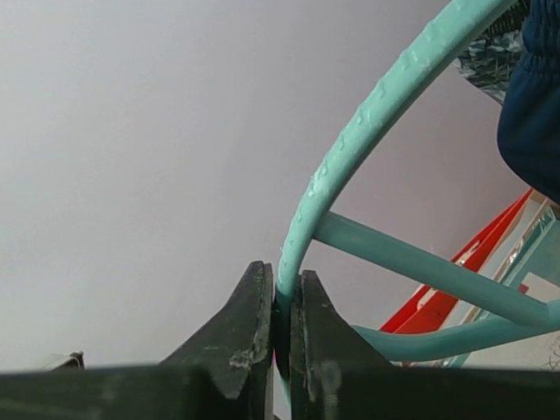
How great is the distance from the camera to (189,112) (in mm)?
631

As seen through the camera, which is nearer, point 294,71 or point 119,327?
point 294,71

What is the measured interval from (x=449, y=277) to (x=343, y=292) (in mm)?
607

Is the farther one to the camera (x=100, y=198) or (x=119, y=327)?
(x=119, y=327)

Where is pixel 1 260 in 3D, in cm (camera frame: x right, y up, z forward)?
(-35.4, -6.4, 68.5)

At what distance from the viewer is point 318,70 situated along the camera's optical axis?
0.62 m

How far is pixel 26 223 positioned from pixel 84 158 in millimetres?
116

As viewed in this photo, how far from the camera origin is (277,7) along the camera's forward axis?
23.45 inches

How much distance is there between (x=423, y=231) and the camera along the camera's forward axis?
27.16 inches

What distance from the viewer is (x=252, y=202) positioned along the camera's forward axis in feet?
2.19

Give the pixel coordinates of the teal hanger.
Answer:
(389, 93)

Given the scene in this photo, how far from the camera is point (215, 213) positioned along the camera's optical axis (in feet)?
2.21

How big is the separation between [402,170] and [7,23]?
1.581 ft

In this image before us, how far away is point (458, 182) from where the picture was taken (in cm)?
66.9

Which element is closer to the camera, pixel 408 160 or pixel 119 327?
pixel 408 160

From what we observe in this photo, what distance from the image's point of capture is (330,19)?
0.60m

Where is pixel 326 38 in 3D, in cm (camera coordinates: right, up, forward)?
(5.2, 19.3, 60.7)

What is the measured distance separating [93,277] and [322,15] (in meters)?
0.43
